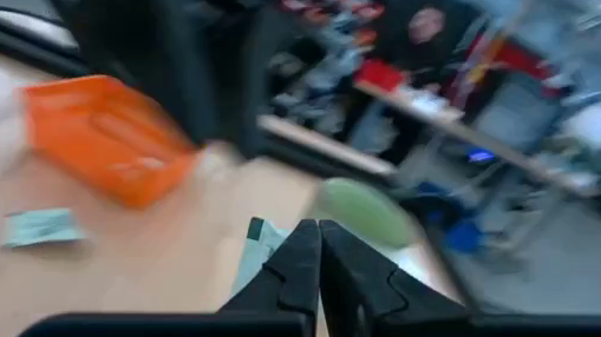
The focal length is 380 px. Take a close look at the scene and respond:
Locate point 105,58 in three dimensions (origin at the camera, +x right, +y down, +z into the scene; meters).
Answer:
(-0.081, -0.046, 0.154)

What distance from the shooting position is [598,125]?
226.4 cm

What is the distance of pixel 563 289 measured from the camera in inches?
116.11

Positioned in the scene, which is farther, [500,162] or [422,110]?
[500,162]

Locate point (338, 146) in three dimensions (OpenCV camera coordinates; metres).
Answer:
(0.071, -0.042, 0.735)

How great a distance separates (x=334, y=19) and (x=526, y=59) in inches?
66.76

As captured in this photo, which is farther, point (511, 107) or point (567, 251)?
point (567, 251)

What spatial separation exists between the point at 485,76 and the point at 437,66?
412 mm

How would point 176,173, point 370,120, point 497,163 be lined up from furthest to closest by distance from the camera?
point 497,163
point 370,120
point 176,173

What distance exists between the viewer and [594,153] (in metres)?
2.363

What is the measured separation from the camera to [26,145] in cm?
34.5

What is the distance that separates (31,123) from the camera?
32.7 centimetres

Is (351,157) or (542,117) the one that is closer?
(351,157)

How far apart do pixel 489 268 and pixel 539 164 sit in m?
0.788

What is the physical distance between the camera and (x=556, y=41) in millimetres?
3541

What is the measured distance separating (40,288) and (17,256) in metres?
0.032

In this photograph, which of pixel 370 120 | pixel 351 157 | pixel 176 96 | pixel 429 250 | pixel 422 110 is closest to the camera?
pixel 176 96

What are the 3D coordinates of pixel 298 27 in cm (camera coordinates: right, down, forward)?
(-0.2, -7.4, 20.0)

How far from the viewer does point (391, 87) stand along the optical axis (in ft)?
6.951

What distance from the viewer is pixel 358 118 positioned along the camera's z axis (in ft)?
7.752

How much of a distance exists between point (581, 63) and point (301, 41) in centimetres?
436.7

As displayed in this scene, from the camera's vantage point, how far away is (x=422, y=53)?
8.284 feet

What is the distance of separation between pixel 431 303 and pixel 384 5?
211.2cm
